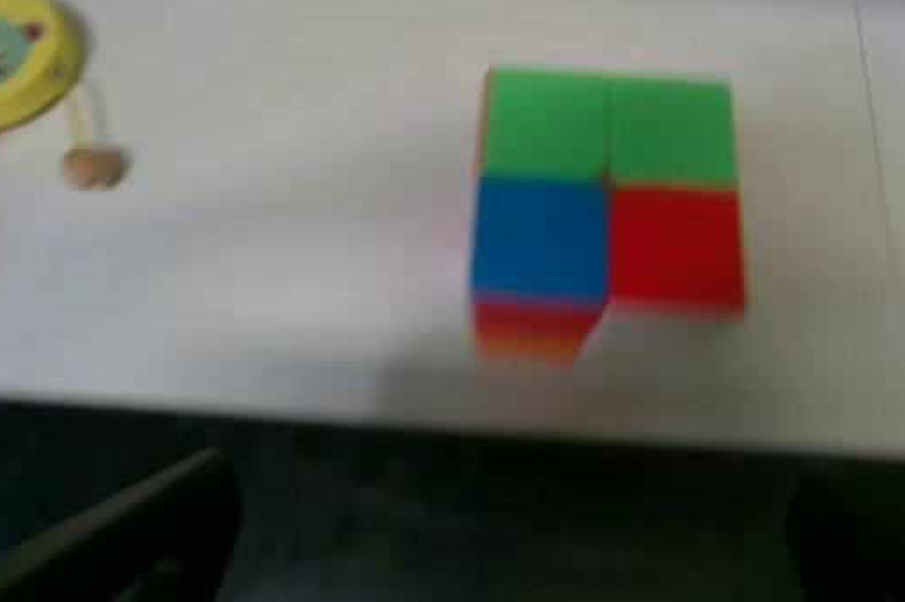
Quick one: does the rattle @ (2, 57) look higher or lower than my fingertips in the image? higher
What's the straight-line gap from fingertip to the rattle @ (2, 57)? 19.3 centimetres
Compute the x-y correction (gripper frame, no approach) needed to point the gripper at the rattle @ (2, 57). left by 15.2 centimetres; up by 5.4 centimetres
